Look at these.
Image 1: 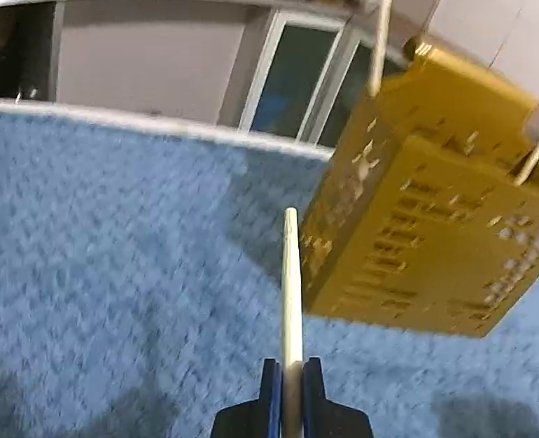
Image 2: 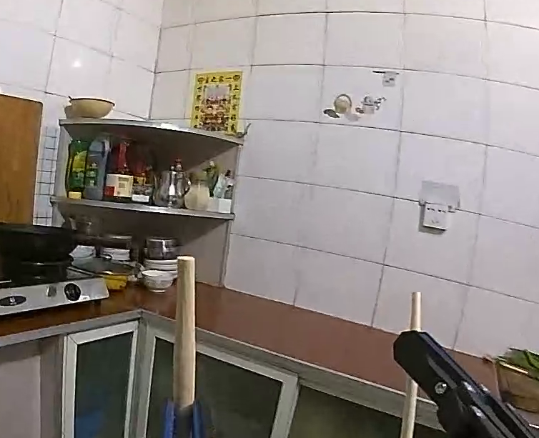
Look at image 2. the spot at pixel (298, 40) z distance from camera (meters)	1.790
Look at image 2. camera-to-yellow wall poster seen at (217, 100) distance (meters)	1.947
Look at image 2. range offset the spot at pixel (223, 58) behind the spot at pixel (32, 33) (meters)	0.492
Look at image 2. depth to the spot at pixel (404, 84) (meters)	1.601
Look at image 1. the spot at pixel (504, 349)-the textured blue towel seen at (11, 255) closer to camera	textured blue towel seen at (11, 255)
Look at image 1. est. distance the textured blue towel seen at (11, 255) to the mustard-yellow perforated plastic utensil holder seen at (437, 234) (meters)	0.250
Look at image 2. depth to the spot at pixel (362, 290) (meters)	1.642
